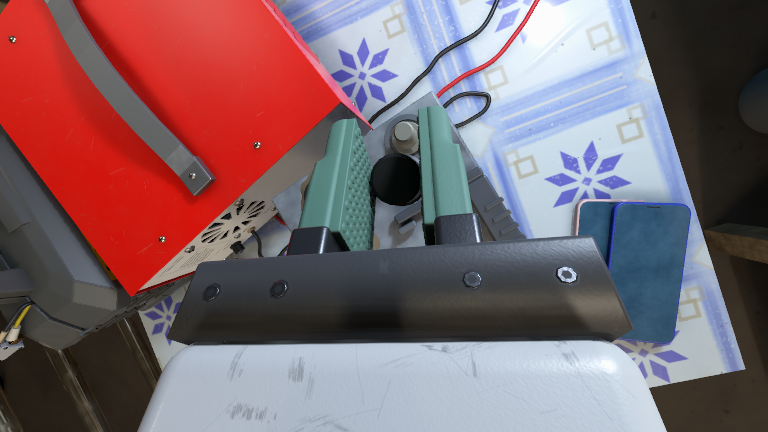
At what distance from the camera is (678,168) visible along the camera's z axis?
337 mm

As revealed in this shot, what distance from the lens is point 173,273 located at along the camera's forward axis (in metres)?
0.339

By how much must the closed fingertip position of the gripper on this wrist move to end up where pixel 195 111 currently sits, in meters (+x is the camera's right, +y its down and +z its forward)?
(-0.173, -0.066, 0.142)

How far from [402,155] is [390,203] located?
0.064 ft

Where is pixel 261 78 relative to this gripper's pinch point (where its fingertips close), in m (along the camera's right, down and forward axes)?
(-0.109, -0.089, 0.128)

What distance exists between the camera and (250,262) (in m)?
0.076

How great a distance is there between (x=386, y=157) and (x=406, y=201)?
19 mm

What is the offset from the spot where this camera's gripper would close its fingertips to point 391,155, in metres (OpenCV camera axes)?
(-0.002, 0.004, -0.008)

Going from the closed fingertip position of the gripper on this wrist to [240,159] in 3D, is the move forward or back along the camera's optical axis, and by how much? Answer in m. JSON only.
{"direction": "forward", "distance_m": 0.139}

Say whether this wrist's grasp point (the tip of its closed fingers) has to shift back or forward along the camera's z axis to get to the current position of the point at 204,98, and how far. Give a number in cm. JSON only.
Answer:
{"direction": "forward", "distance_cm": 13.9}

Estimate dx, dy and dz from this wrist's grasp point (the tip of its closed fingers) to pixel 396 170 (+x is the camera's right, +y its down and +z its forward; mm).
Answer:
(0, 10, -9)

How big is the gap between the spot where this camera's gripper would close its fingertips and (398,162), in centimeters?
1.1

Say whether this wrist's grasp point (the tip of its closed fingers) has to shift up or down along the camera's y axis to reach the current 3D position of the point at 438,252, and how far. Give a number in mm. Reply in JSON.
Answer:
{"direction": "down", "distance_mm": 36}

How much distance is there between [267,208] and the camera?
1.207 ft

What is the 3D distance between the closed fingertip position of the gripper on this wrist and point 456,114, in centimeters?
27.5

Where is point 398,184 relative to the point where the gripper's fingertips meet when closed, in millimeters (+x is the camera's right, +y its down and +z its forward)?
(1, 15, -8)

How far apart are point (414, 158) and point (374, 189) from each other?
0.030 meters

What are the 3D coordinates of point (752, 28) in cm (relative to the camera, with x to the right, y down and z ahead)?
(108.3, -55.1, 88.8)

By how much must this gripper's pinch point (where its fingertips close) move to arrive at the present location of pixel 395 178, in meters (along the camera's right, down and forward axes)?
(0.000, 0.013, -0.008)

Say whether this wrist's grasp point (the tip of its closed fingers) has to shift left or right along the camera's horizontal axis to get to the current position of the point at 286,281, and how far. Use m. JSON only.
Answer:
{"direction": "left", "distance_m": 0.027}
